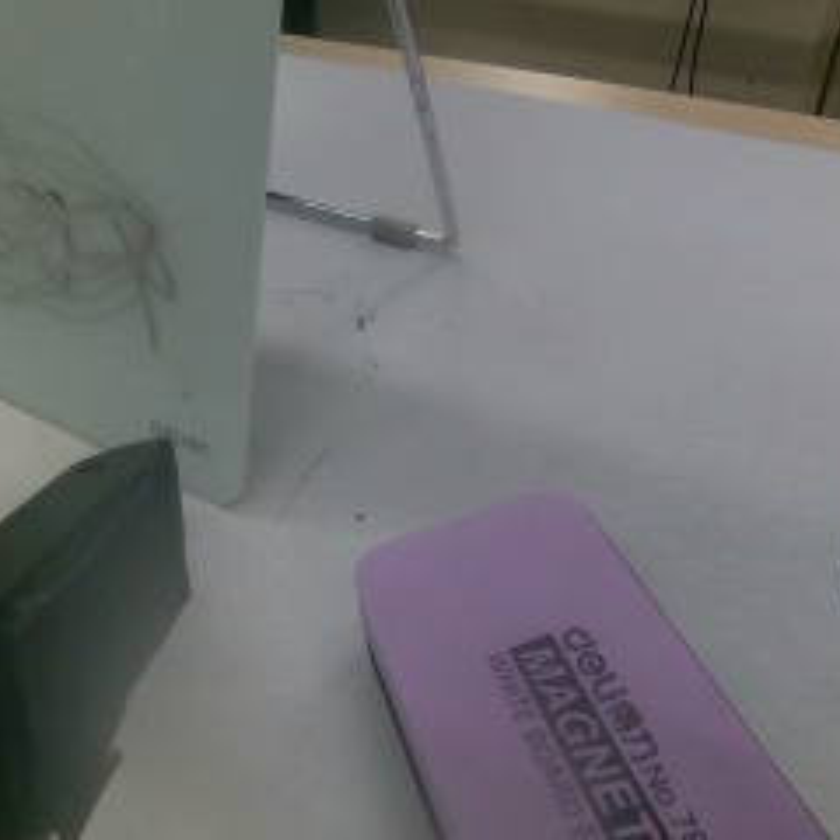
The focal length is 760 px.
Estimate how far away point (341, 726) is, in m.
0.153
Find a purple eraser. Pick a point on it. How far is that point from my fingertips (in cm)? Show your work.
Where the fingertips would meet: pixel (507, 463), depth ≈ 11.2 cm
Purple eraser: pixel (579, 740), depth ≈ 12.1 cm
Forward = object depth − fingertip depth = 12.1 − 11.2 = 0.9 cm
Right of the fingertips ≈ 1.2 cm
Down from the fingertips ≈ 4.5 cm
Distance = √(forward² + right² + down²) = √(0.9² + 1.2² + 4.5²) = 4.7 cm
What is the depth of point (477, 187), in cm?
33.7
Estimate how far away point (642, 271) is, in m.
0.280
